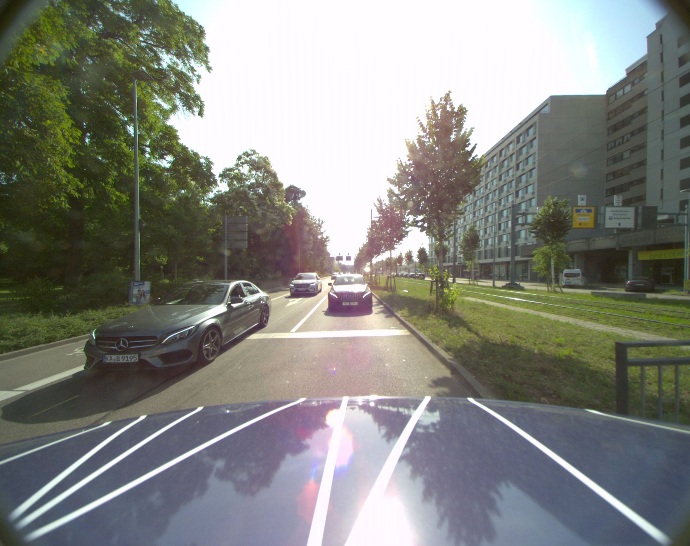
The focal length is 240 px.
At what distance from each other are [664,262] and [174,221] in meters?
54.5

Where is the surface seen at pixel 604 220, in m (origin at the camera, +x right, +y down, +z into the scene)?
(21.81, -4.65, 20.44)

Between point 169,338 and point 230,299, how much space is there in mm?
2359

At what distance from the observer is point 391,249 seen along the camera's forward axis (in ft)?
58.7

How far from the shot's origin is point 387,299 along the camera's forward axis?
43.6 feet

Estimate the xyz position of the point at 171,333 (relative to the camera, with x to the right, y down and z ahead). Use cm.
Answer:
(-280, 93, 387)

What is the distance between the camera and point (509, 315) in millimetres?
8739

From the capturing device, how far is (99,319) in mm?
7171

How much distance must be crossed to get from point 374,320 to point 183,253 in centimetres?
1025

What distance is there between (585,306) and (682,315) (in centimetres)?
274

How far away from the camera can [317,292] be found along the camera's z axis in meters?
17.0

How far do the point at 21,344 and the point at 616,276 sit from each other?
188 feet

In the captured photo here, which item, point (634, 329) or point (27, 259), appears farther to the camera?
point (27, 259)

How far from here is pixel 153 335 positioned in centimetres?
379

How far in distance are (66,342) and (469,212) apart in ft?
263

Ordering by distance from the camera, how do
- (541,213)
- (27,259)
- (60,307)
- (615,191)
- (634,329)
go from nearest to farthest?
(634,329) → (60,307) → (541,213) → (27,259) → (615,191)

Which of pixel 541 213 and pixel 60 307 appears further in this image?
pixel 541 213

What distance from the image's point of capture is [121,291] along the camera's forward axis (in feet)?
31.2

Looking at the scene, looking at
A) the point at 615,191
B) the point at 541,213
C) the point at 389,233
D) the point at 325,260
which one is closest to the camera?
the point at 389,233

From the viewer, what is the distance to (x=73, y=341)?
5.98 m

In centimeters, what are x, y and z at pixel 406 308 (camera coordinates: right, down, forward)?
(260, 139, 1045)

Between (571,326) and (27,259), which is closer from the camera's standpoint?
(571,326)

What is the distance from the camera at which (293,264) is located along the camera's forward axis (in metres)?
36.9
